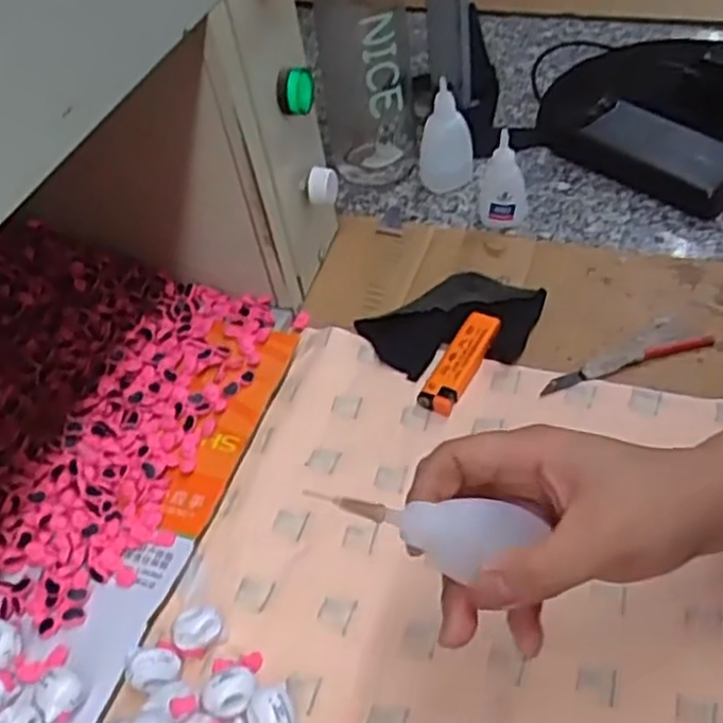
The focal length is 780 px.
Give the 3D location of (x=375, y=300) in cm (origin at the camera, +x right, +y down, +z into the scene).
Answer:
(1.0, -4.3, 55.7)

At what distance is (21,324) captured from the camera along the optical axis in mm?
530

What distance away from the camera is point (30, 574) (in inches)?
16.52

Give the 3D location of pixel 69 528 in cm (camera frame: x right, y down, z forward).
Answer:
(-16.0, 9.2, 43.1)

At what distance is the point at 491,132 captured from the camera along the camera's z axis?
0.668 metres

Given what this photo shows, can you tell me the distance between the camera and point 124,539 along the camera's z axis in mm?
423

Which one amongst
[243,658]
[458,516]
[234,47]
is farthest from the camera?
[234,47]

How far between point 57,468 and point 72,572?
72mm

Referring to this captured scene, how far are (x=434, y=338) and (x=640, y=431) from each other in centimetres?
14.3

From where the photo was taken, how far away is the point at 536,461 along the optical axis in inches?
11.60

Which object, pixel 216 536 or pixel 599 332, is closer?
pixel 216 536

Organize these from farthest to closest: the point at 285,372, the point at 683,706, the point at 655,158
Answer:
the point at 655,158, the point at 285,372, the point at 683,706

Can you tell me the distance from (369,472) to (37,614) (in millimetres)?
190

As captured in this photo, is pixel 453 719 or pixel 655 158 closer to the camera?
pixel 453 719

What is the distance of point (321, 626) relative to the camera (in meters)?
0.398

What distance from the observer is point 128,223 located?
0.564 meters

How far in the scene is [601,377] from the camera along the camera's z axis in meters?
0.480

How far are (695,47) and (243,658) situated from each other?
24.97 inches

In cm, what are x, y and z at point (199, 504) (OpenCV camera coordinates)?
(-9.2, 8.1, 44.2)

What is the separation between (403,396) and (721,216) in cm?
28.7

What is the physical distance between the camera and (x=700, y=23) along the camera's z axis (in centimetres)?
72.4

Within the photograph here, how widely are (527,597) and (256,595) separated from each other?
0.186 meters

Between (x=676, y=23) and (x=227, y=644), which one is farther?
(x=676, y=23)
